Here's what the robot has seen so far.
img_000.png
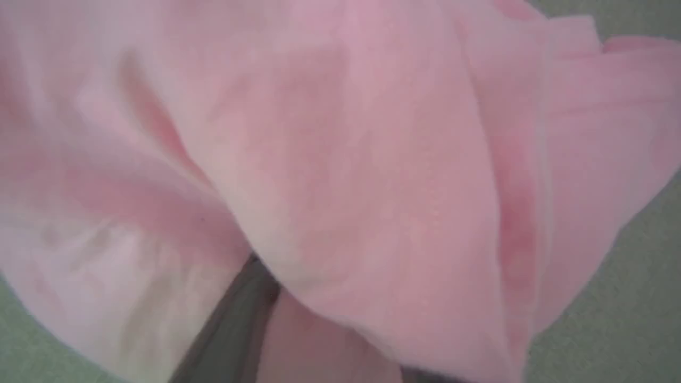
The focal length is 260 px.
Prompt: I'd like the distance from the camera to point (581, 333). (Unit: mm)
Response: About 131 mm.

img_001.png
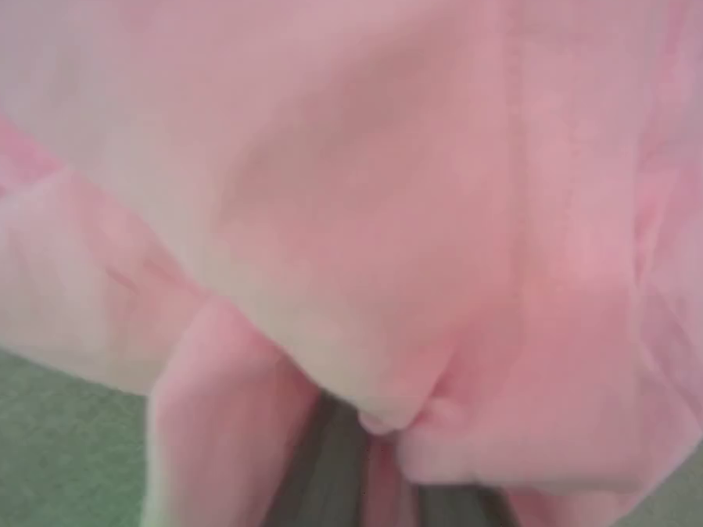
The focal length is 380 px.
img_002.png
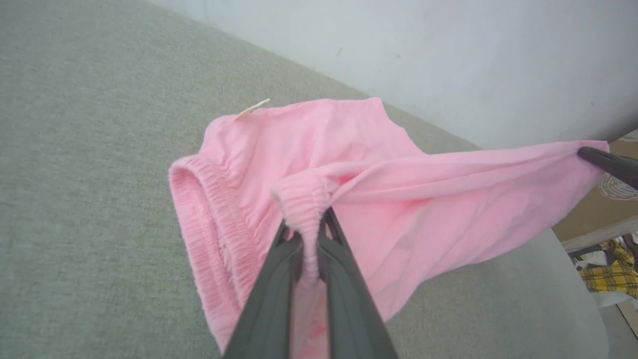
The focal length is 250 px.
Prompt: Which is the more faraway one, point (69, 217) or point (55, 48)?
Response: That would be point (55, 48).

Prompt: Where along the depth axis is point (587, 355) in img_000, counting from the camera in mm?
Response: Point (587, 355) in img_000 sits about 131 mm away.

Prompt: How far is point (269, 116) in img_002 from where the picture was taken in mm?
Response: Around 235 mm.

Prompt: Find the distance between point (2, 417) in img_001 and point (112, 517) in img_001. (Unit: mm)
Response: approx 36 mm

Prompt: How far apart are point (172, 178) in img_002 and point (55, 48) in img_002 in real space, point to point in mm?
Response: About 160 mm, straight-line.

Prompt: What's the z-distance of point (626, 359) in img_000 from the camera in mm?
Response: About 134 mm from the camera.

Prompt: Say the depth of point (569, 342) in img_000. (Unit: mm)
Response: About 129 mm.

